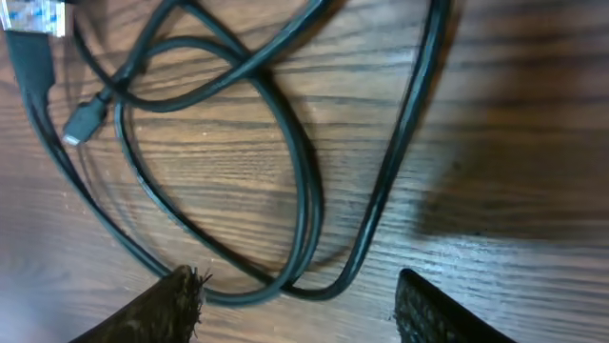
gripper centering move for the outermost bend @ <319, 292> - right: 0.3 inches; down: 1.4 inches
